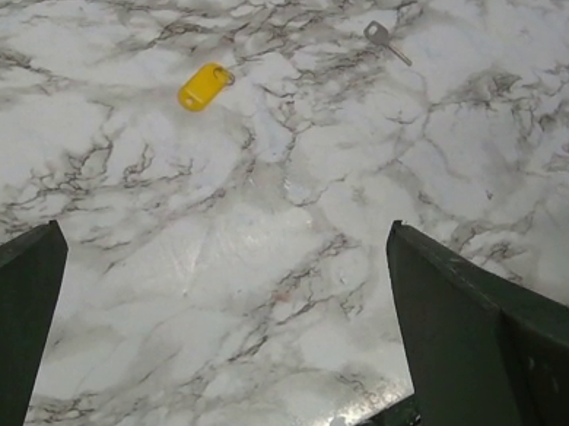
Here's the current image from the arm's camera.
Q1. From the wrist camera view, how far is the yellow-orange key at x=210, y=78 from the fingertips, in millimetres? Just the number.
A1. 295

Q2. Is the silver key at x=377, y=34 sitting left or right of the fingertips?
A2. right

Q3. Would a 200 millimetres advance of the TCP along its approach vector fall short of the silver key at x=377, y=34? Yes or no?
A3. Yes.

